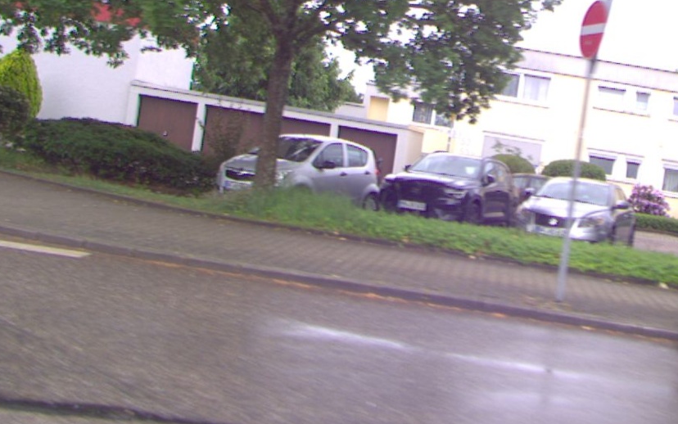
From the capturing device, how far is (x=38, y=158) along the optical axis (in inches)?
713

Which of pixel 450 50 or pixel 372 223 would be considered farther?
pixel 450 50

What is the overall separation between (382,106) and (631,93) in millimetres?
20853

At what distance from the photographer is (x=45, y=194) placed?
468 inches

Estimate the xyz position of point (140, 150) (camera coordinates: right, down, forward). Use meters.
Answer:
(-3.85, -1.23, 17.32)

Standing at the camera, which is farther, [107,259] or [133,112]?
[133,112]

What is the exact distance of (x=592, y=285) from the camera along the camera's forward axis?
9.38 metres

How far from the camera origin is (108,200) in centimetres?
1220

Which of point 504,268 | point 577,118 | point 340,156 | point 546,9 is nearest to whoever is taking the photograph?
point 504,268

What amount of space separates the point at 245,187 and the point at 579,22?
612 cm

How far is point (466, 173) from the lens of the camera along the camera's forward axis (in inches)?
688

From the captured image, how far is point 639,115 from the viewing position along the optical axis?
30488 mm

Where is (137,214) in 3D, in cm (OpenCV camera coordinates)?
(-243, 1, 1092)

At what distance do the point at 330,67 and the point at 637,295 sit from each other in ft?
118

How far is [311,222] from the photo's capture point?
1121cm

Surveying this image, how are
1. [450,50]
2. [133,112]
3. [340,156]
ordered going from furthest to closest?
[133,112] > [340,156] > [450,50]

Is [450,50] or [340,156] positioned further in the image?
[340,156]

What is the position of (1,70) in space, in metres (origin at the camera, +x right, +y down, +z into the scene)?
(-12.11, -5.10, 32.78)

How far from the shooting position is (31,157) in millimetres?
17268

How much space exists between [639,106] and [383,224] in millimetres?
22984

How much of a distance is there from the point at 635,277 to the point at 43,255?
22.1 feet

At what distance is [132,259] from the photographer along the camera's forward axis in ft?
27.1

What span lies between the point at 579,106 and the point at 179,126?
52.9ft
